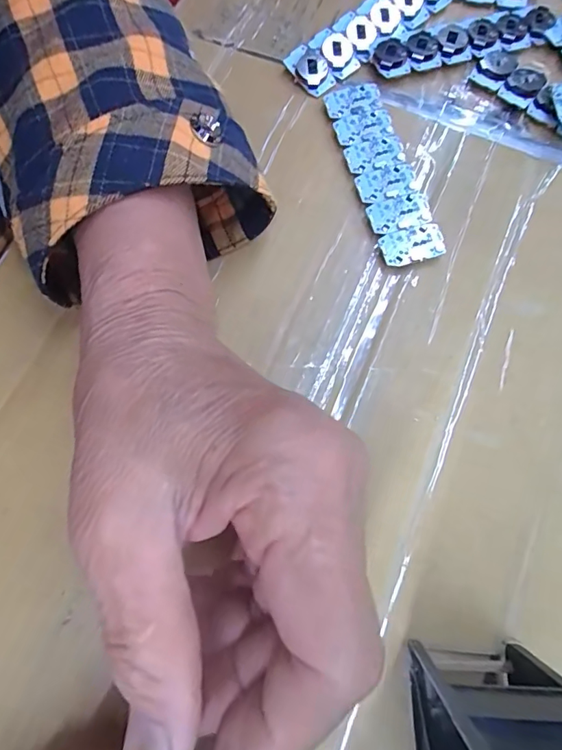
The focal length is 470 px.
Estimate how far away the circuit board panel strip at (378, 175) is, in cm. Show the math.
Edges: (343, 87), (419, 262)
Physical span ≈ 9.8 cm
Span in the image = √((419 − 343)² + (262 − 87)²) = 191 px
Depth = focal length × physical span / span in the image = 470 × 9.8 / 191 = 24.1 cm
